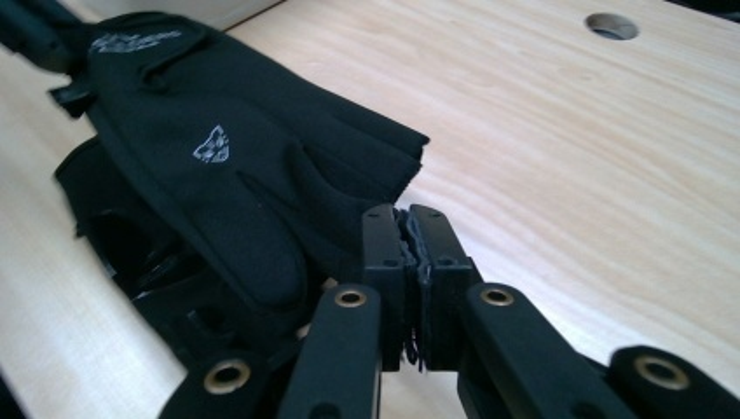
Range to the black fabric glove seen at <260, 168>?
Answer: 16.2 centimeters
